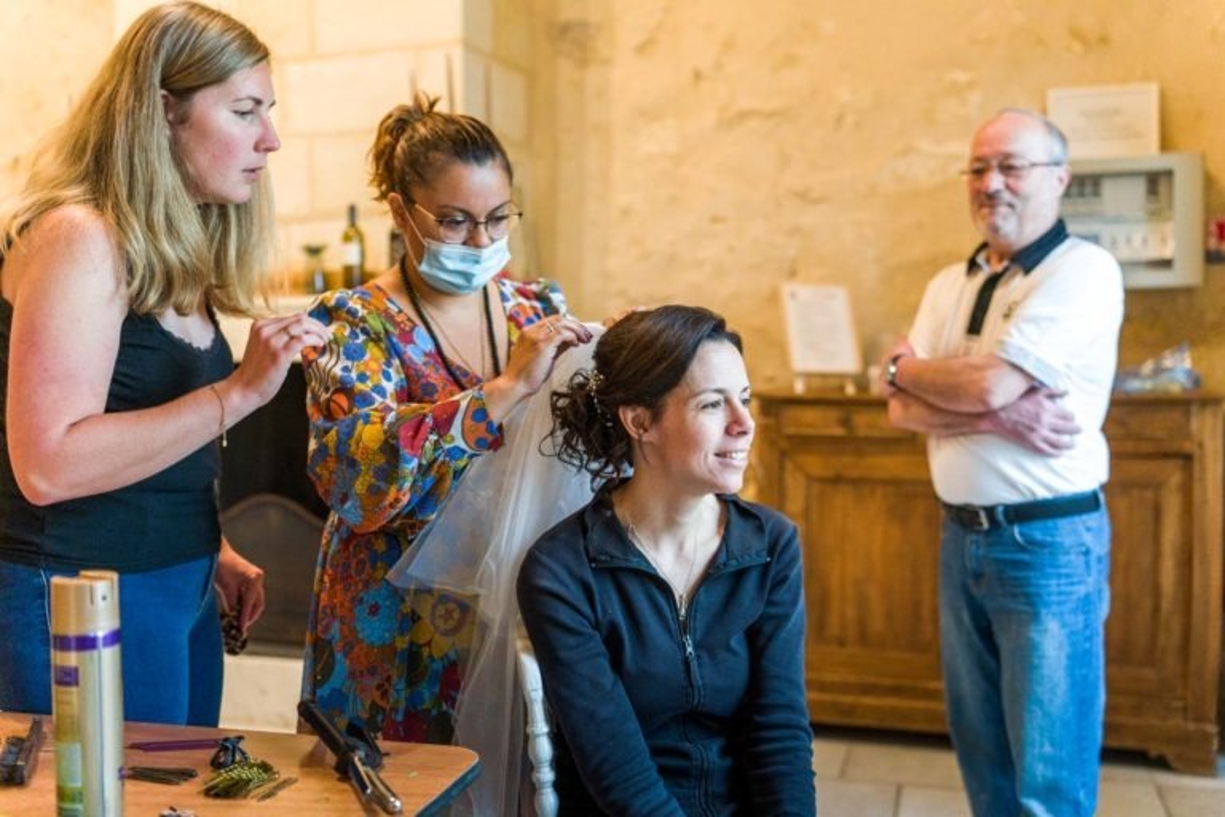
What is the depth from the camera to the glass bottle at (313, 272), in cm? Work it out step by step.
Edge pixels: (314, 244), (315, 294)
True span across the view ≈ 16.2 cm
Span in the image = √((315 − 314)² + (294 − 244)²) = 50 px
Focal length ≈ 1270 px
Depth = focal length × true span ÷ span in the image = 1270 × 16.2 ÷ 50 = 411.5 cm
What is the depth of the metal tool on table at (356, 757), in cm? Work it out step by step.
Edge pixels: (299, 702), (403, 809)
True span across the view ≈ 15.7 cm
Span in the image = √((403 − 299)² + (809 − 702)²) = 149 px
Depth = focal length × true span ÷ span in the image = 1270 × 15.7 ÷ 149 = 133.8 cm
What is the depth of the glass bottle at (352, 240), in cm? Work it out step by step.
Edge pixels: (352, 203), (352, 288)
True span across the view ≈ 27.0 cm
Span in the image = 288 − 203 = 85 px
Depth = focal length × true span ÷ span in the image = 1270 × 27.0 ÷ 85 = 403.4 cm
